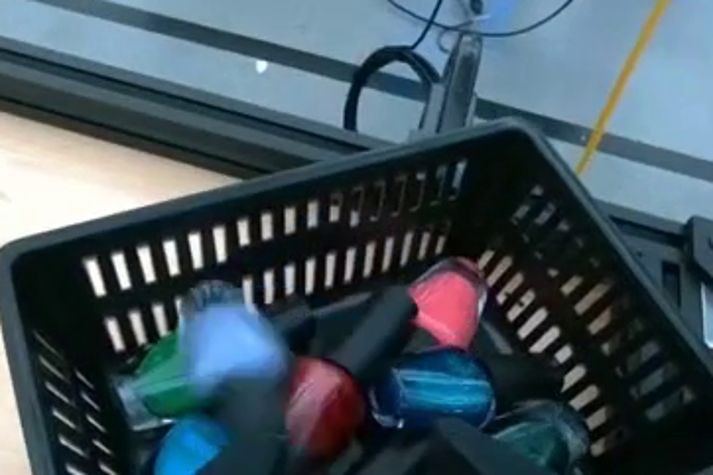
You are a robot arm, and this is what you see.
Relative to my fingers, the black slatted plastic basket near (607, 328) is on my right.
Along the gripper's pointing direction, the black slatted plastic basket near (607, 328) lies ahead of the fingertips by 6.9 cm.
